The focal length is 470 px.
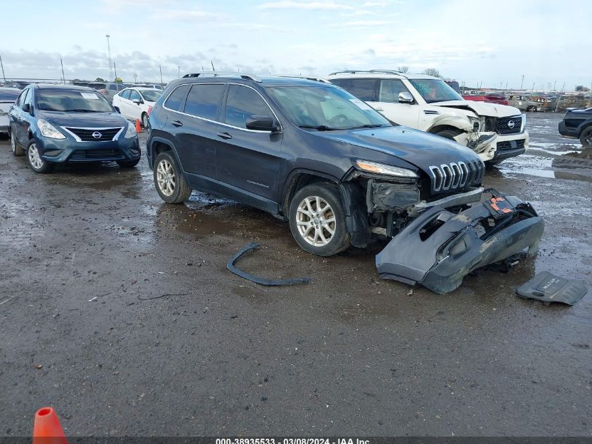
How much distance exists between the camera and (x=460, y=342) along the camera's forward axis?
3539 millimetres

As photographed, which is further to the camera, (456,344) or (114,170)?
(114,170)

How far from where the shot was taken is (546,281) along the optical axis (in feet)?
14.5

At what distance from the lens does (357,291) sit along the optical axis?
173 inches

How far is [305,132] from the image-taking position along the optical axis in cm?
518

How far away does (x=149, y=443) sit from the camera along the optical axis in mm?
2524

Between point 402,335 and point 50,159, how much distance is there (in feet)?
27.2

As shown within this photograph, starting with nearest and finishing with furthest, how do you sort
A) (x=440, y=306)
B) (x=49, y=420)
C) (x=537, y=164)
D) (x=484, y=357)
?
(x=49, y=420) < (x=484, y=357) < (x=440, y=306) < (x=537, y=164)

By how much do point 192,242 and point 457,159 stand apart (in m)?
3.16

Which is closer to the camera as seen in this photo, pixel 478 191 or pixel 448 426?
pixel 448 426

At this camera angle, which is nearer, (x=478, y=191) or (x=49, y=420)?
(x=49, y=420)

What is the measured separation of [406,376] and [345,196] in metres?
2.07

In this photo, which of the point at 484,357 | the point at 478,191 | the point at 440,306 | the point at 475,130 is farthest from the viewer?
the point at 475,130

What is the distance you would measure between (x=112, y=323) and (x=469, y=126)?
26.5 feet

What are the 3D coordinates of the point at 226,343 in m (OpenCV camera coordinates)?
(-0.51, 0.89, 3.48)

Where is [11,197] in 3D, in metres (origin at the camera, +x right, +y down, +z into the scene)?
(-4.72, -0.40, 7.89)

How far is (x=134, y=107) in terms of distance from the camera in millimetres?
19248

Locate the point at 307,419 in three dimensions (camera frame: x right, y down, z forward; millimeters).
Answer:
(67, 1127, 2707)

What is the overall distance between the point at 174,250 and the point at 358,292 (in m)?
2.26

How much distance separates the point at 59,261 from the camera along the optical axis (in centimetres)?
506

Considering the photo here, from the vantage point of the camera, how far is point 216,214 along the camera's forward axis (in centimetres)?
695

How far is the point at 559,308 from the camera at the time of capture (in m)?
4.06

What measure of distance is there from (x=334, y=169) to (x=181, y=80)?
343 centimetres
